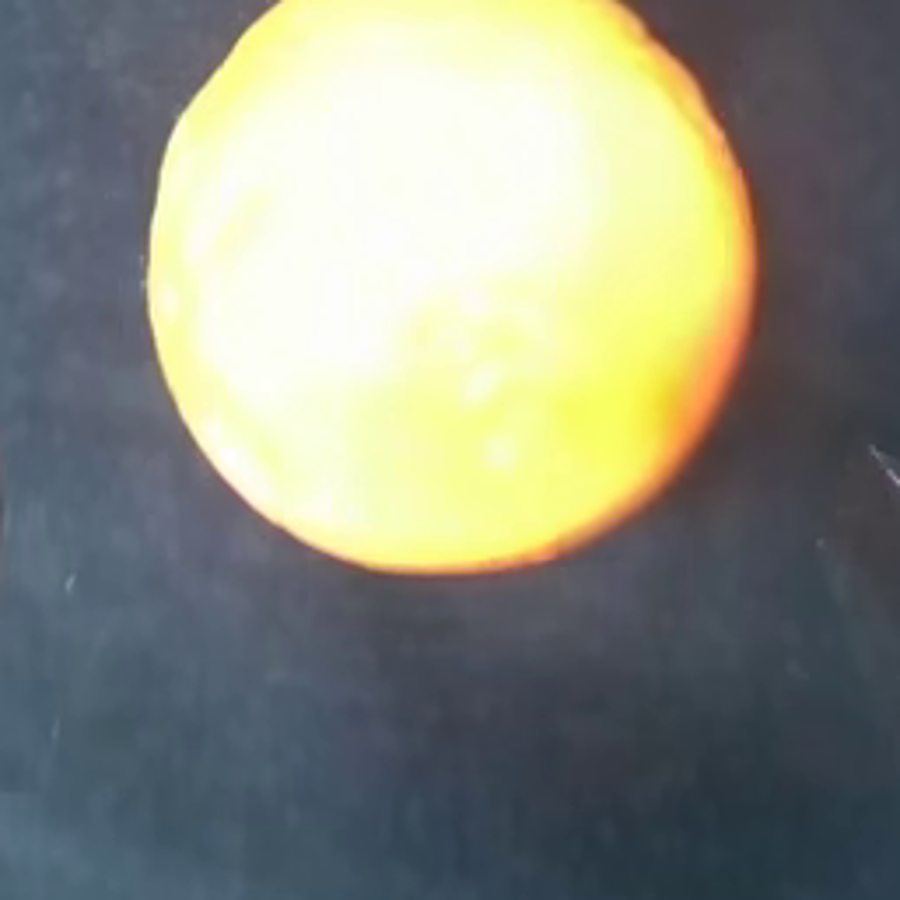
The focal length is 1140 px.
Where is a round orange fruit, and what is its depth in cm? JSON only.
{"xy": [453, 253], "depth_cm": 11.1}
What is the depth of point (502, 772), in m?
0.220
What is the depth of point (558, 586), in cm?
20.1
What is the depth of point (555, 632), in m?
0.205
